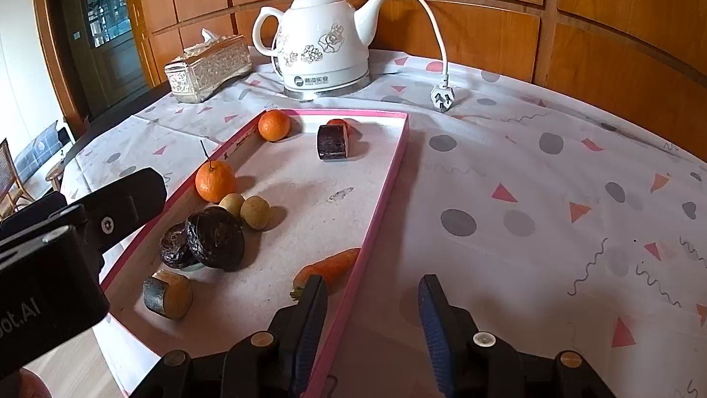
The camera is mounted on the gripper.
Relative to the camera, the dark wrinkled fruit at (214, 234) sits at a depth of 19 cm.
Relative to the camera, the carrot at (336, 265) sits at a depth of 19 cm.
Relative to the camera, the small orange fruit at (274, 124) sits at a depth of 32 cm.
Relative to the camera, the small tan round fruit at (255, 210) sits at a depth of 22 cm.
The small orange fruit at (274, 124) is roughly 4 cm across.
